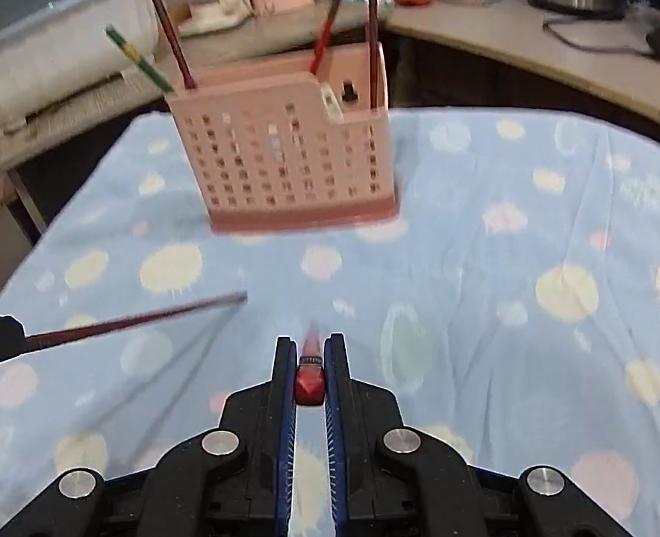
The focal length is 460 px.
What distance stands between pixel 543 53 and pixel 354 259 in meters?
0.52

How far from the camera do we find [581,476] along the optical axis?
0.732 feet

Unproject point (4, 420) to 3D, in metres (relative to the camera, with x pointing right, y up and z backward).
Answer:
(-0.268, -0.131, -0.300)

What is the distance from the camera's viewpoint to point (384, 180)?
0.40 m

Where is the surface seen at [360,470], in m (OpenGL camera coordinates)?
(0.006, -0.037, -0.078)

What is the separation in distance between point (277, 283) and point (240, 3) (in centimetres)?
74.7

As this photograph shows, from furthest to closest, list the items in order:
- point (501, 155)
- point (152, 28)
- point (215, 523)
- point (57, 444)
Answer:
point (152, 28) → point (501, 155) → point (57, 444) → point (215, 523)

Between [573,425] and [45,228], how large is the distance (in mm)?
831

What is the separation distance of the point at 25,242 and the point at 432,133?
715 millimetres

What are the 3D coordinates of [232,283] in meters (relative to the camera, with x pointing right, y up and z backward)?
(-0.083, -0.013, -0.393)

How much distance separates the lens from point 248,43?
2.480ft

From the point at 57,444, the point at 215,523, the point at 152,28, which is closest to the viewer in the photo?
the point at 215,523

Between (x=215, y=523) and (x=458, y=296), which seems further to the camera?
(x=458, y=296)

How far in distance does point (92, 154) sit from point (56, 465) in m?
0.59

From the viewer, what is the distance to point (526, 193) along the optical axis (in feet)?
1.34

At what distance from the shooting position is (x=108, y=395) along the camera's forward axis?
32.0 cm

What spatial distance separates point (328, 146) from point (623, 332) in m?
0.27

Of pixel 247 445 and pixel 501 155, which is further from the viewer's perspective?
pixel 501 155

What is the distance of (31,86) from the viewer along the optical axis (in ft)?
2.06

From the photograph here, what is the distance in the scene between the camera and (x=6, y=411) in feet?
1.01

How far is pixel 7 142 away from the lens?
0.63 m

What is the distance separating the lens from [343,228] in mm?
420

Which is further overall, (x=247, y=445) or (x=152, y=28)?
(x=152, y=28)
